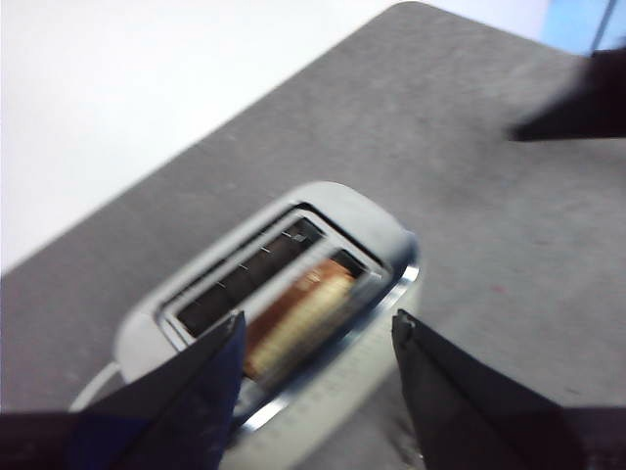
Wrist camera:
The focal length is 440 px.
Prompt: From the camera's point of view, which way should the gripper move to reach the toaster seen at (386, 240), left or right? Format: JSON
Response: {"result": "right"}

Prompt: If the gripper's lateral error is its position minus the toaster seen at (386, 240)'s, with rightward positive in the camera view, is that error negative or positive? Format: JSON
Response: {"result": "negative"}

